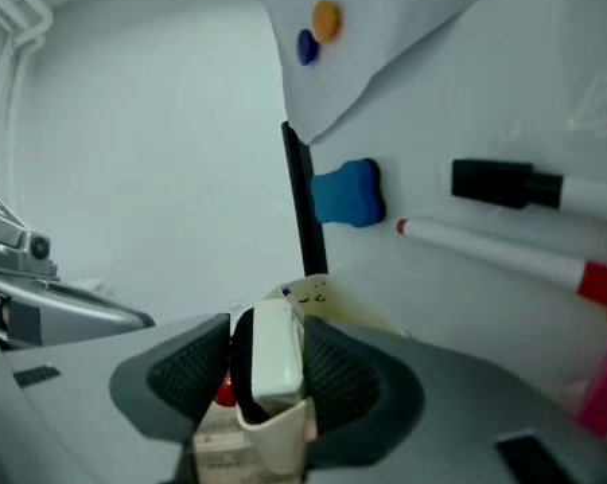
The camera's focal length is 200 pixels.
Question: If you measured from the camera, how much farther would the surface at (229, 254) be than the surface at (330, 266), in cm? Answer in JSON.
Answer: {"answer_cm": 113.0}

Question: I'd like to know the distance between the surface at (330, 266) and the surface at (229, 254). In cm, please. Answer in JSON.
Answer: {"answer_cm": 125.0}

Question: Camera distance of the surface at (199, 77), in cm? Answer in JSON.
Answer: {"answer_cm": 104.9}

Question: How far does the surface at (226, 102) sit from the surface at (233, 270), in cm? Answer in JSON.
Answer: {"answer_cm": 120.6}

